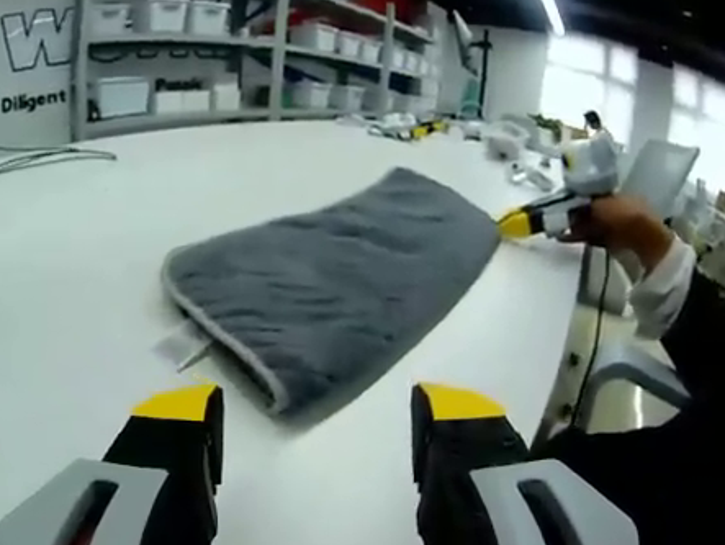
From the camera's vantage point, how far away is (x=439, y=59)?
4.678m

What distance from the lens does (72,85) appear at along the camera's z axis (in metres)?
1.556

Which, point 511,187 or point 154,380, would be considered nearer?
point 154,380

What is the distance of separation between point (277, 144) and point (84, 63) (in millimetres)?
1593

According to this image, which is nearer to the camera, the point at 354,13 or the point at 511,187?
the point at 511,187

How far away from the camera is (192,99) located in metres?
2.161

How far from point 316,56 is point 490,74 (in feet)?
12.435

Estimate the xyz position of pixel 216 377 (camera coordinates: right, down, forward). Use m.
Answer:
(-0.079, 0.061, 0.177)

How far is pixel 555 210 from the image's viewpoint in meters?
0.379

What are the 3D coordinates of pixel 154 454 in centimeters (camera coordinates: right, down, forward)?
(-4.8, 4.6, 6.5)

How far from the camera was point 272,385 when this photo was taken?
153 millimetres

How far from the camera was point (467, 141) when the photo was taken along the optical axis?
1.441 metres

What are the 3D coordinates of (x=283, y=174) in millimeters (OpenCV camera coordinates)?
(-131, -165, 560)

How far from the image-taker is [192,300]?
7.63 inches

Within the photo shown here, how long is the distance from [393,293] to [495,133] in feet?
3.501

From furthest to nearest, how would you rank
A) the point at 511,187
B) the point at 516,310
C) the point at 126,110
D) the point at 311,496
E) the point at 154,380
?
1. the point at 126,110
2. the point at 511,187
3. the point at 516,310
4. the point at 154,380
5. the point at 311,496

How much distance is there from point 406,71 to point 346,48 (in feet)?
4.325

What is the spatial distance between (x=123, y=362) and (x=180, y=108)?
2.607 meters

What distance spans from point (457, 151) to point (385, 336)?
1043 millimetres

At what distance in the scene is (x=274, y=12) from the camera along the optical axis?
2.612m

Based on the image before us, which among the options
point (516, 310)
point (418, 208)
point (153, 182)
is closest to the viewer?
point (516, 310)

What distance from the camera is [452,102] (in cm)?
528.0

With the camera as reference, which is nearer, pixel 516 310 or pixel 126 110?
pixel 516 310
